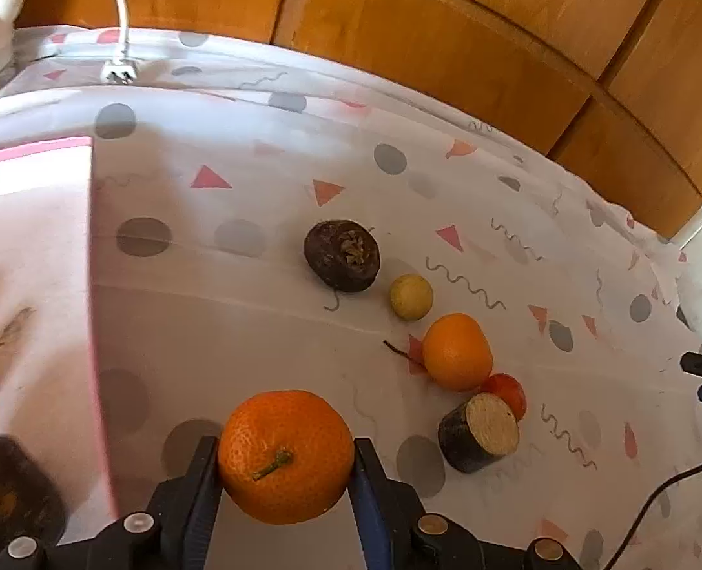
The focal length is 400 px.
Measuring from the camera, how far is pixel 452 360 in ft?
0.629

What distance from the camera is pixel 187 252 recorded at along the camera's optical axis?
7.69 inches

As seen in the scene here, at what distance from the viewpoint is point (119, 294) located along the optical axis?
0.536ft

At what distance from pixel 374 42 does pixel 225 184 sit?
0.275m

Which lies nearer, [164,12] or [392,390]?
[392,390]

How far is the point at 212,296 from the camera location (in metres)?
0.185

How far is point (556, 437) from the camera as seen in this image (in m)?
0.224

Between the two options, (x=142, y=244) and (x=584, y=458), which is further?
(x=584, y=458)

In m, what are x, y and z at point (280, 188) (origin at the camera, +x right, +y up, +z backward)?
(-0.045, 0.065, -0.258)

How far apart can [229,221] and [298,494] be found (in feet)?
0.565

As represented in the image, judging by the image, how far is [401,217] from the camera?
0.294 meters

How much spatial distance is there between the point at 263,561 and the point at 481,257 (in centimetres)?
26.3

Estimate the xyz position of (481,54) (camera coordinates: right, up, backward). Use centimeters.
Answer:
(16.1, 27.1, -39.0)

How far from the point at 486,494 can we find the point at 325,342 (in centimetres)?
11.7

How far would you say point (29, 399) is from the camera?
11.6 centimetres

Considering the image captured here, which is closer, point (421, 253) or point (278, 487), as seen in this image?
point (278, 487)

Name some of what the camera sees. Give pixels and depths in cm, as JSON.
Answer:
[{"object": "counter", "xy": [513, 228], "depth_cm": 35.9}, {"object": "small red fruit", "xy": [510, 391], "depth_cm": 19.8}, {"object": "mandarin", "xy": [285, 454], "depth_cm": 8.6}, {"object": "pink-rimmed tray", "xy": [39, 254], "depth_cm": 15.6}, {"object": "dark round root", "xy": [342, 254], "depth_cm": 21.2}]

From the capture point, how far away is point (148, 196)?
0.208 meters
